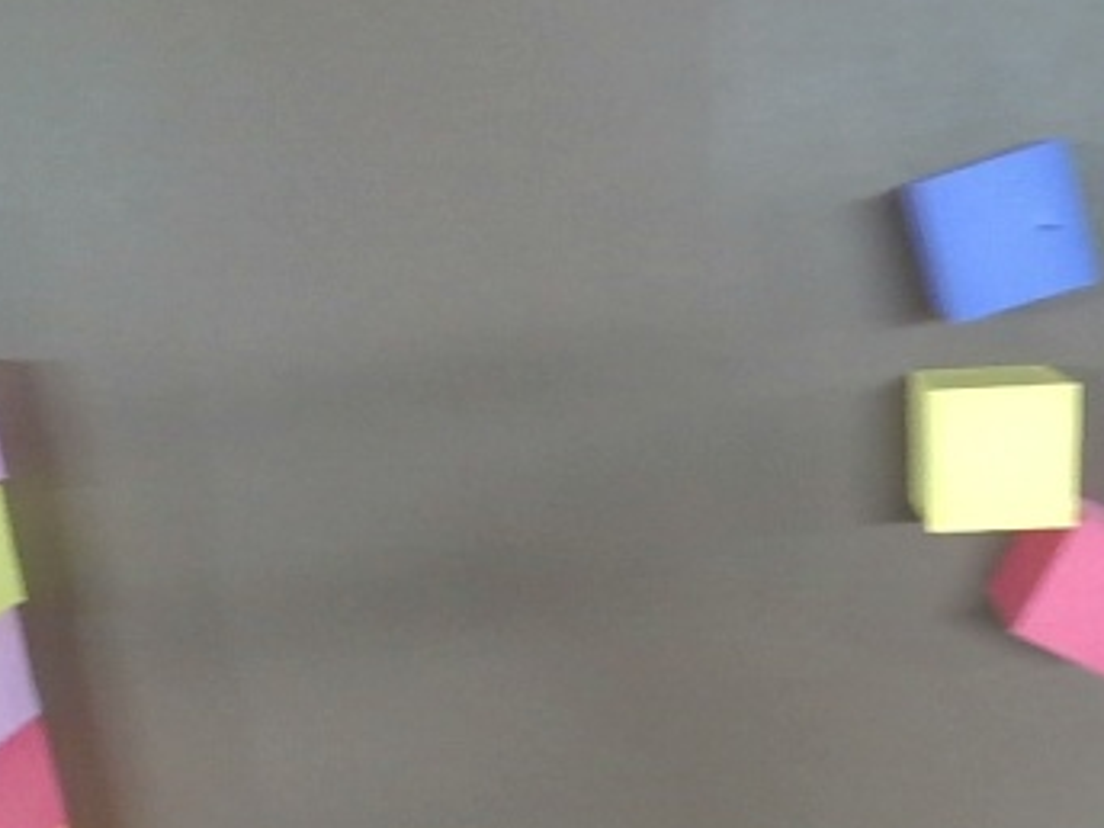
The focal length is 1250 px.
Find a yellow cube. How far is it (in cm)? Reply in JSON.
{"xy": [990, 428], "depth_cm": 51.8}
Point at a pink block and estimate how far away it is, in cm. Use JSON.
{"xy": [1099, 595], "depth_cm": 53.4}
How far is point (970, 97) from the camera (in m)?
0.543
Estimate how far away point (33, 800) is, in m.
0.625
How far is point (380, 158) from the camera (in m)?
0.568
